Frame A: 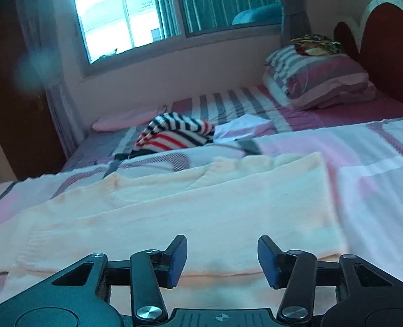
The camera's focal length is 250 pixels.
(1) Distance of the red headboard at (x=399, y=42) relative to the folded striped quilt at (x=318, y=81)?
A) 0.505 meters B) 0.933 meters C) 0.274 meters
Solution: A) 0.505 meters
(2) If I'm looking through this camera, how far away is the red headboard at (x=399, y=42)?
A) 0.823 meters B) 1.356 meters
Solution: A) 0.823 meters
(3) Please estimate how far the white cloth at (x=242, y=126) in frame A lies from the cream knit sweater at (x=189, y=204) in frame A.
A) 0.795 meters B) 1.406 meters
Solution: A) 0.795 meters
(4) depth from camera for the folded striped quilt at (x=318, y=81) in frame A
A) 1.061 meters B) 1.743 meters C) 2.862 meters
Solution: A) 1.061 meters
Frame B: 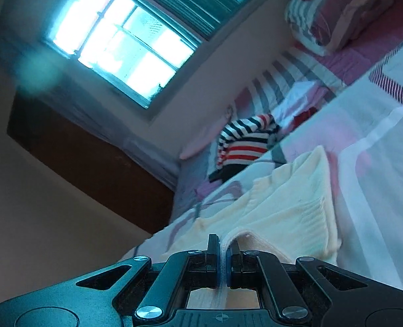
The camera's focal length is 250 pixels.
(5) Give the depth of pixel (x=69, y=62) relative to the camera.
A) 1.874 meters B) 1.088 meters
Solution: A) 1.874 meters
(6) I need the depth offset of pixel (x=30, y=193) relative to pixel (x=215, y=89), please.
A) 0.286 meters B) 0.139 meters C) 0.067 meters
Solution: A) 0.286 meters
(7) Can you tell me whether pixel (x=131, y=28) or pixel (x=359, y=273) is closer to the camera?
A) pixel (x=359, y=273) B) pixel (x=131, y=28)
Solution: A) pixel (x=359, y=273)
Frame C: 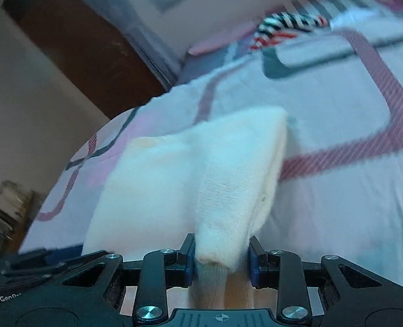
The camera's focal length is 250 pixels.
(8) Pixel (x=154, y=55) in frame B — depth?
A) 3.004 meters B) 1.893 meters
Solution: B) 1.893 meters
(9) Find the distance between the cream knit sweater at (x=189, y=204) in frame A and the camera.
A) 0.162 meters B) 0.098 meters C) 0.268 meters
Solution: C) 0.268 meters
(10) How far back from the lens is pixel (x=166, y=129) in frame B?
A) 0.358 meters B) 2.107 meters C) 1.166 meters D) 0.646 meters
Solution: B) 2.107 meters
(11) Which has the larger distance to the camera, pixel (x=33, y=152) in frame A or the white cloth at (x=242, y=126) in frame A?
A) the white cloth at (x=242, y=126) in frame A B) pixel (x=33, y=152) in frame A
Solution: B) pixel (x=33, y=152) in frame A
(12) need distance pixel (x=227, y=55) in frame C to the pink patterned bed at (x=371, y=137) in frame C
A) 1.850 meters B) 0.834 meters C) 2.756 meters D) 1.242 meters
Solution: D) 1.242 meters
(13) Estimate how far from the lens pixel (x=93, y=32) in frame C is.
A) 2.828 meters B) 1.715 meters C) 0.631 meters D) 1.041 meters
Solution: B) 1.715 meters
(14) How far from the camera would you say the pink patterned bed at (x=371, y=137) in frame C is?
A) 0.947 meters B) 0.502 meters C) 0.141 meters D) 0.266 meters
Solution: C) 0.141 meters
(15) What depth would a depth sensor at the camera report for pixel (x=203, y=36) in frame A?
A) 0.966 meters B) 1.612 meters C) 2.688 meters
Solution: B) 1.612 meters
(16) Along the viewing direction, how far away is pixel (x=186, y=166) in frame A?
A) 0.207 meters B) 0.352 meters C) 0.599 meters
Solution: B) 0.352 meters
